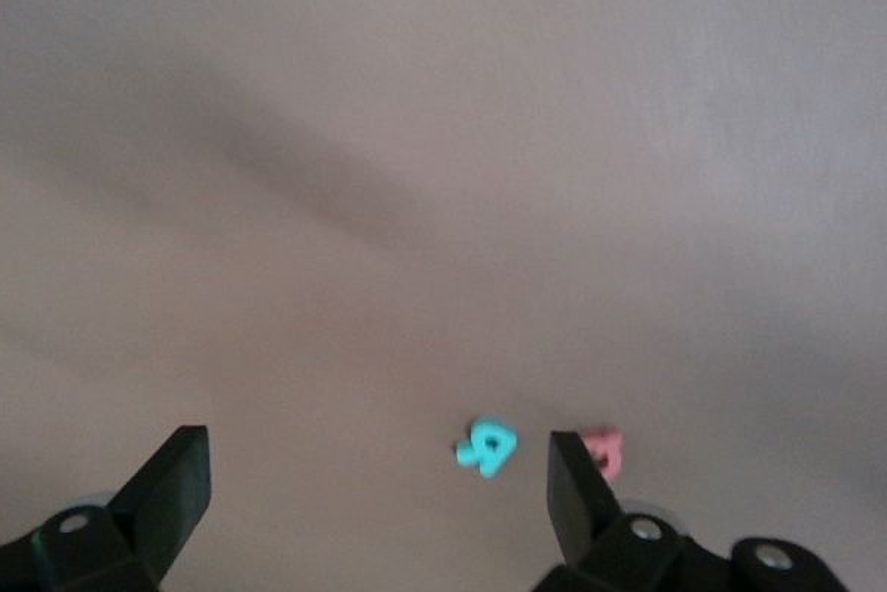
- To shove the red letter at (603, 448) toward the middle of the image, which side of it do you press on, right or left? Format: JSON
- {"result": "right"}
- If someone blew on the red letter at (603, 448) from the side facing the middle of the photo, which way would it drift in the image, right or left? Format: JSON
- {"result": "right"}
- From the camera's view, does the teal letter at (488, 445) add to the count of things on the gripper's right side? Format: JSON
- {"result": "yes"}
